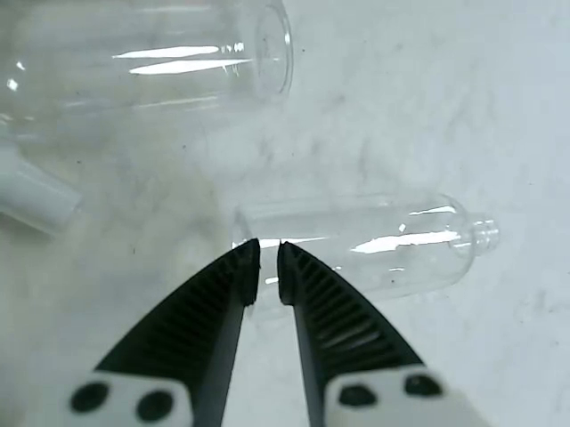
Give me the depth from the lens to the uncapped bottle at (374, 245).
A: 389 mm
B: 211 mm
B
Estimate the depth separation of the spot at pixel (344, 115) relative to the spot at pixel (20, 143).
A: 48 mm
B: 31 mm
A
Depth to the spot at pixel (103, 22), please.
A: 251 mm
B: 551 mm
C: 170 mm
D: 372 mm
C
